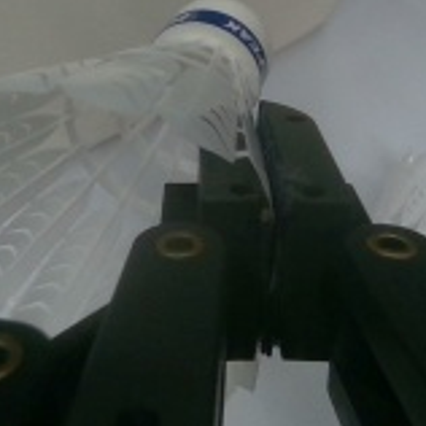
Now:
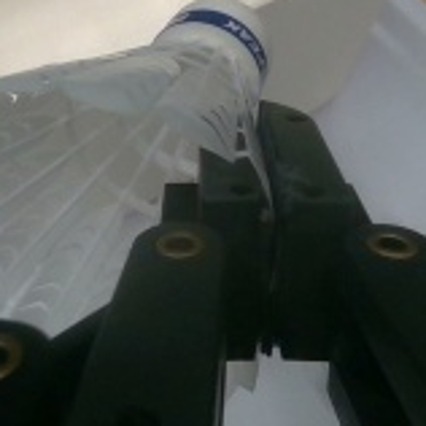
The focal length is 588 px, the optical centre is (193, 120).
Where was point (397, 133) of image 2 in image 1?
[390, 62]
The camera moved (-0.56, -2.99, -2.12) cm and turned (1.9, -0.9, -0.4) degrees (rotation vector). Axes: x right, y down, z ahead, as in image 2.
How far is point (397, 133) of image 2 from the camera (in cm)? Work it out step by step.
Match in image 1: (390, 62)
Lens distortion: small
Corrected for the turn = (390, 62) rotated by (-1.9, 0.9, 0.4) degrees = (400, 83)
Disparity in y = 83 - 133 = -50 px
Pixels from centre = 83 - 120 = -37 px
Depth = (focal length * move down - pixels from centre * move ahead) / disparity = (588 * (-2.99) - (-37) * (-2.12)) / (-50) = (-1758.12 - 78.44) / (-50) = -1836.56 / (-50) = 36.7 cm
